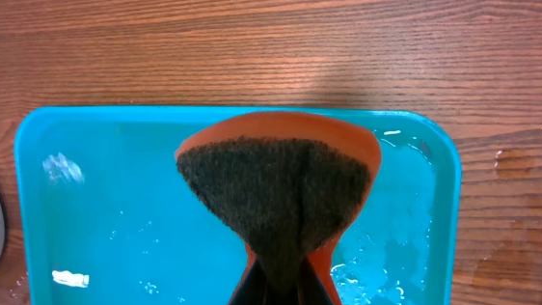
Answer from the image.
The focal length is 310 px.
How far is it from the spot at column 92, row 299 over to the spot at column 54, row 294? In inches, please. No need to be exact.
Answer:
Best guess: 2 inches.
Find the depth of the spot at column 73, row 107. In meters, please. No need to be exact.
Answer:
It's 0.30 meters away.
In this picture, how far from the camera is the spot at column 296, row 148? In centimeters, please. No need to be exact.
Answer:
I'd estimate 8 centimeters.
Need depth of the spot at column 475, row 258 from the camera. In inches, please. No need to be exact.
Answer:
It's 9 inches away.
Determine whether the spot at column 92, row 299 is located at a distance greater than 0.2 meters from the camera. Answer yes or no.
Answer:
yes
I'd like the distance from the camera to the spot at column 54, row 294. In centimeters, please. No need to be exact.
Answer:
The spot at column 54, row 294 sits about 35 centimeters away.
